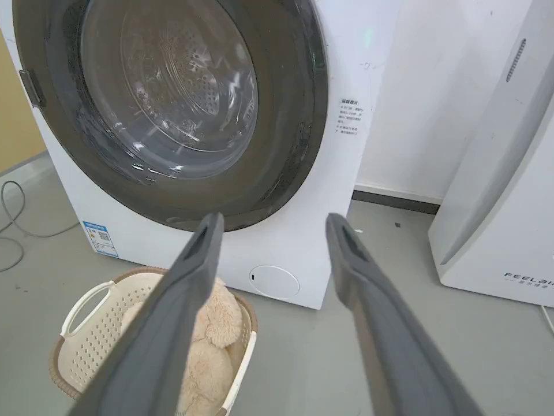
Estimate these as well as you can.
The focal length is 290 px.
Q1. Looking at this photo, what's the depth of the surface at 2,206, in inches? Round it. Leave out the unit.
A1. 36

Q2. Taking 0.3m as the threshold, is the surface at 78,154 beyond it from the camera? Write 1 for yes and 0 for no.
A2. 1

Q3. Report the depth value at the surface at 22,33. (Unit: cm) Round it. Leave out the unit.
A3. 40

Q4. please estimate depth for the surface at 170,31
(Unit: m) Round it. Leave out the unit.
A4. 0.41

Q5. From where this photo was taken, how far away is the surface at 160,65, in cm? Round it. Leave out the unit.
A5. 45

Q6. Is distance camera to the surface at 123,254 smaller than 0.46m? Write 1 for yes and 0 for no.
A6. 0

